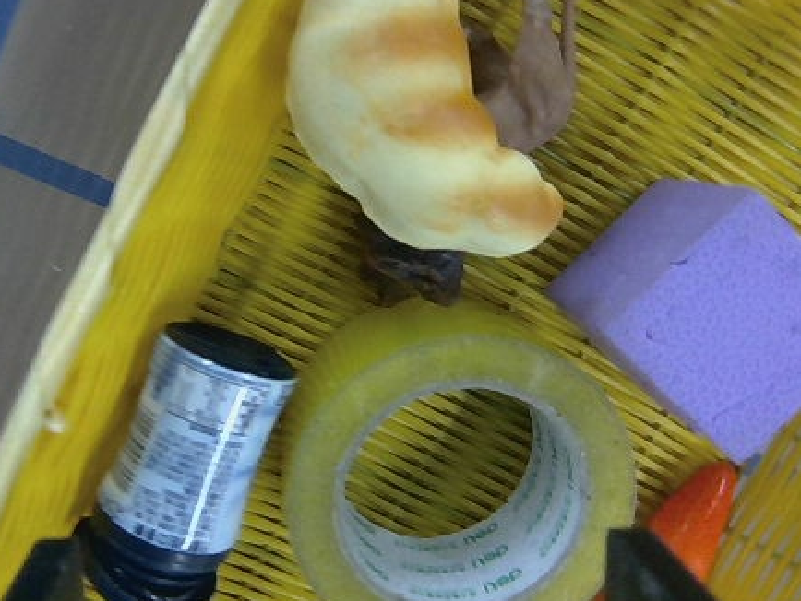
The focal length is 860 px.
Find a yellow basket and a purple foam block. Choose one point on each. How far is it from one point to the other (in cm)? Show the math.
Yellow basket: pixel (178, 150), depth ≈ 24.1 cm
Purple foam block: pixel (707, 308), depth ≈ 26.0 cm
Difference across the image ≈ 16.5 cm
Depth difference = 26.0 − 24.1 = 1.9 cm
Straight-line distance = √(difference across the image² + depth difference²) = √(16.5² + 1.9²) = 16.6 cm
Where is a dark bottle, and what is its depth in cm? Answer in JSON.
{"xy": [191, 461], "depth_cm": 26.6}
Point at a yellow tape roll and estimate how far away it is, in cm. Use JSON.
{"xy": [327, 434], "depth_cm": 26.7}
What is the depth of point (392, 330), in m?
0.278
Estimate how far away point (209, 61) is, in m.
0.236
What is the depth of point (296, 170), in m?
0.300
